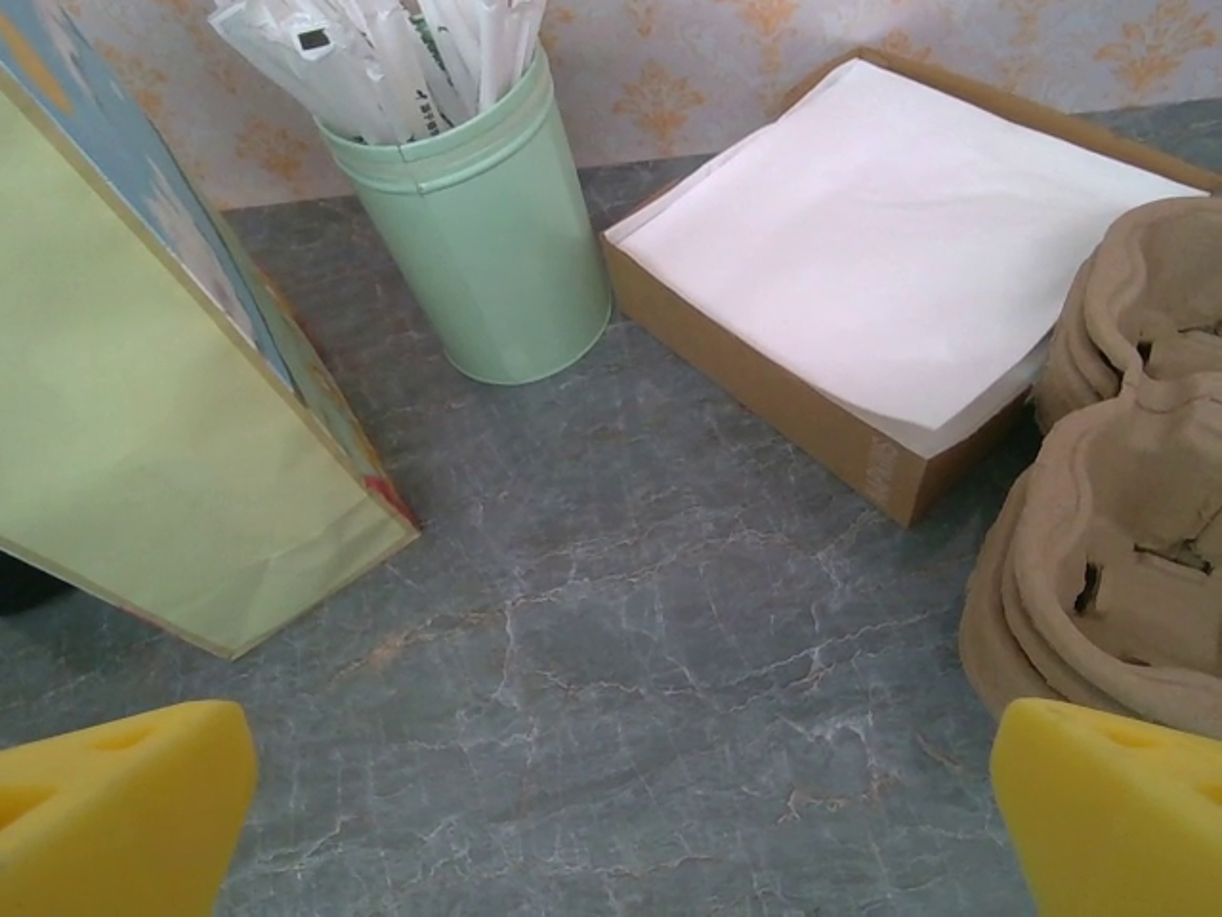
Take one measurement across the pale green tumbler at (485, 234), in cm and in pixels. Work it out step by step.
Actual size: about 9.5 cm
Edges: (398, 264), (583, 202)
Size in the image = sqrt((583 - 398)^2 + (264 - 202)^2) = 195 px
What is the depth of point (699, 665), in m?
0.32
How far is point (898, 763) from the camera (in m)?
0.28
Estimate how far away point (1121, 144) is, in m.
0.36
